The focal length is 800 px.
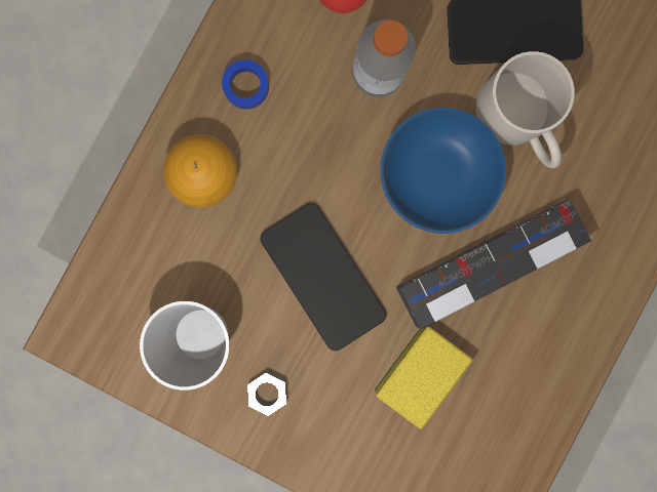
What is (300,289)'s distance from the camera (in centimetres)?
84.6

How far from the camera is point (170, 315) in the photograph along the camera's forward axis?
31.05 inches

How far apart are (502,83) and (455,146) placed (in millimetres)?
84

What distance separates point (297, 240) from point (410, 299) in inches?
5.28

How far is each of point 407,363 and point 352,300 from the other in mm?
87

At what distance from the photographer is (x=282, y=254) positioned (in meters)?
0.847

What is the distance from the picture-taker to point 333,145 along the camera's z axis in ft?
2.814

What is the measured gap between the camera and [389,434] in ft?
2.803

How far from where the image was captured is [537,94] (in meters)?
0.859

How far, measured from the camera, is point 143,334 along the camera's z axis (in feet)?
2.426

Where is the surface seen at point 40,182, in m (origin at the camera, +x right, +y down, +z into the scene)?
(-0.528, -0.116, 1.478)

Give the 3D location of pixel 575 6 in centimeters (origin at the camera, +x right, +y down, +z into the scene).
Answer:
(26.4, -25.6, 85.7)

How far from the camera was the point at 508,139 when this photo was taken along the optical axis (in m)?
0.835

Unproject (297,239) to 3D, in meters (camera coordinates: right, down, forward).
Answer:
(-0.033, -0.007, 0.847)

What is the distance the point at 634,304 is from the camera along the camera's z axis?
2.828ft

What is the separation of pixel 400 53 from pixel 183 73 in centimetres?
24.8

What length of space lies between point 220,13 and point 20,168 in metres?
0.774

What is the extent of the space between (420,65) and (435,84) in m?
0.027
